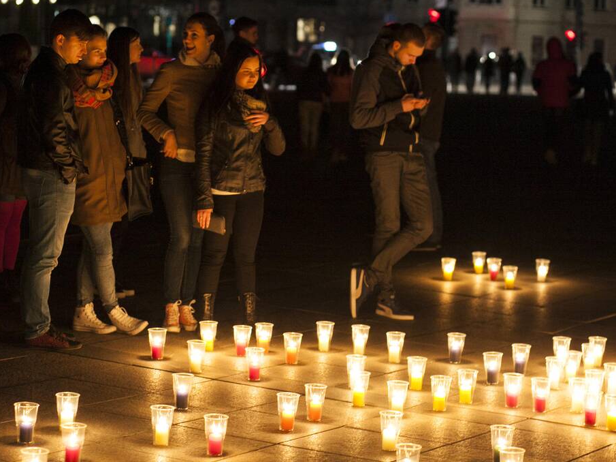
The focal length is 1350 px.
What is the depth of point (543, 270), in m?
11.15
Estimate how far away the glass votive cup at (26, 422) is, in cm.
602.7
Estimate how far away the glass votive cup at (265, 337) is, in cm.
805.5
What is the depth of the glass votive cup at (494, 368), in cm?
742.6
